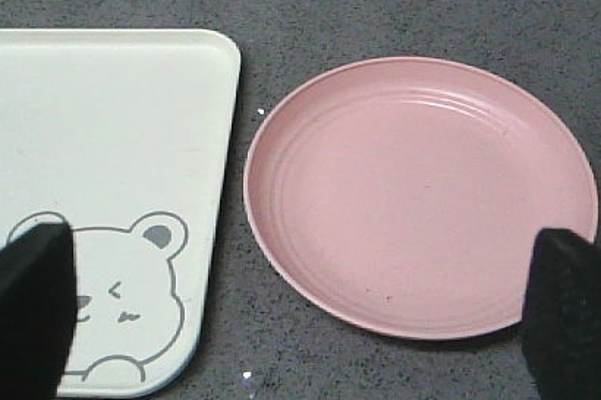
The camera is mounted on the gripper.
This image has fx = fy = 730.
Q: In this image, how far are the gripper's fingertips from the plate at 403,182? No need to be exact.
A: Approximately 0.33 meters
